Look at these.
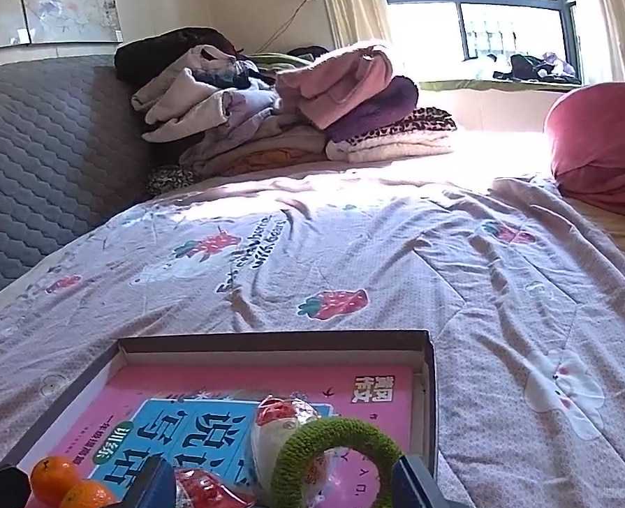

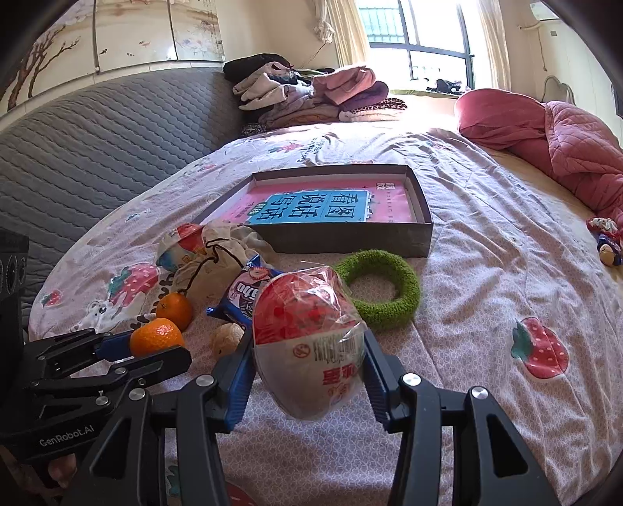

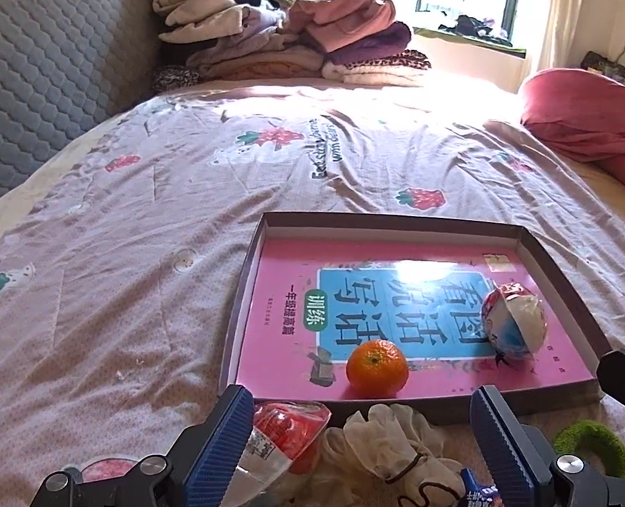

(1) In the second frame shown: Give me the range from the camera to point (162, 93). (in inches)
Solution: 27.9 inches.
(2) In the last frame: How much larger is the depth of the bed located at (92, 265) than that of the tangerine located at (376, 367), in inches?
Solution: 5.2 inches.
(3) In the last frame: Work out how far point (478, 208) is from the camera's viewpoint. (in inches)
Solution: 18.5 inches.
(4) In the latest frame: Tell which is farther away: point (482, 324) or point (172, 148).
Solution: Point (172, 148).
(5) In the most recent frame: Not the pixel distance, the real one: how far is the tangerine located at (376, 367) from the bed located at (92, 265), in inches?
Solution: 12.5 inches.
